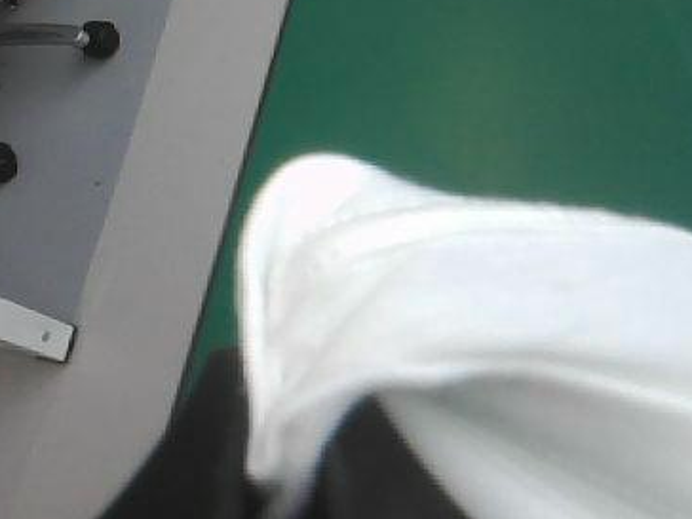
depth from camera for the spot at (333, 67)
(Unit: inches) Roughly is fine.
13 in

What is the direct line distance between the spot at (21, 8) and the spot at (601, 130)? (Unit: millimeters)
1333 mm

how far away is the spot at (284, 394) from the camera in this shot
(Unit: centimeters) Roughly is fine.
11 cm

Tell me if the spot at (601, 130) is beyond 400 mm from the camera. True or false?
False

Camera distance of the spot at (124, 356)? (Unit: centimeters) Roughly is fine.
111 cm

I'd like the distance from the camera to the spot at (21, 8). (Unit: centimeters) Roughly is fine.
142 cm

